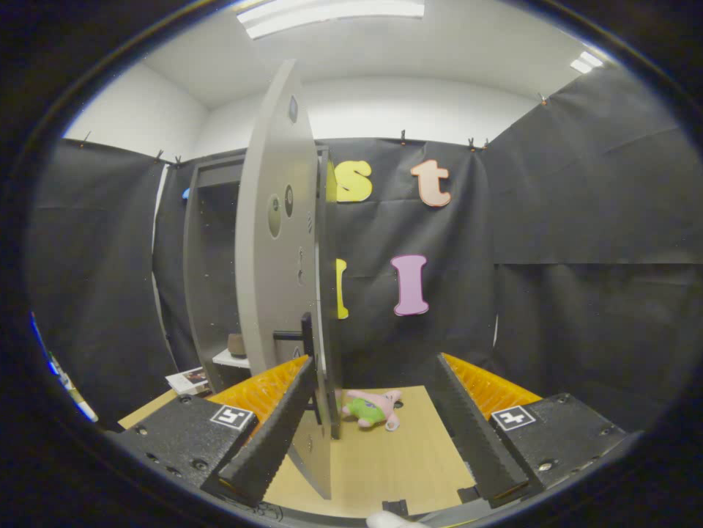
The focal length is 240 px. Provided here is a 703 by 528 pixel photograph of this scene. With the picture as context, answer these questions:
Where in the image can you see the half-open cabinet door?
(277, 242)

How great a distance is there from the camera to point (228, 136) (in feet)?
4.072

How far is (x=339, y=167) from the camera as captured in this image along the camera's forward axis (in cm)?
108.8

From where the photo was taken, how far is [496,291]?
98.7 centimetres

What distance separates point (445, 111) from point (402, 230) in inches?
39.51

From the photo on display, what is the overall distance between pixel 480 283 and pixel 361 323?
0.609 m

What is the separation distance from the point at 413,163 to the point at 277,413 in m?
1.245

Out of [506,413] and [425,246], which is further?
[425,246]

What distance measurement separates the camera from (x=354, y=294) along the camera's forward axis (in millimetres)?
1071

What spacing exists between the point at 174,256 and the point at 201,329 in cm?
73.6

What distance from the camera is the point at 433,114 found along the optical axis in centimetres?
110.4

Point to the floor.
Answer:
[401,455]

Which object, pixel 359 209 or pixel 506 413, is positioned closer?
pixel 506 413

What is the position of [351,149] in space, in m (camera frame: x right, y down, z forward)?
(-0.010, -0.683, 1.093)

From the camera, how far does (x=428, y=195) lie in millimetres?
1058

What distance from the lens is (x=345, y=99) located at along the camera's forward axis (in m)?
1.177

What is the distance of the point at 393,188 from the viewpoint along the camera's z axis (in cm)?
107.6

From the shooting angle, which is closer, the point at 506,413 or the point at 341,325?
the point at 506,413

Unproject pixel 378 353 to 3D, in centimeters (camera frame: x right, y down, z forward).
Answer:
(12.2, 49.4, 105.4)
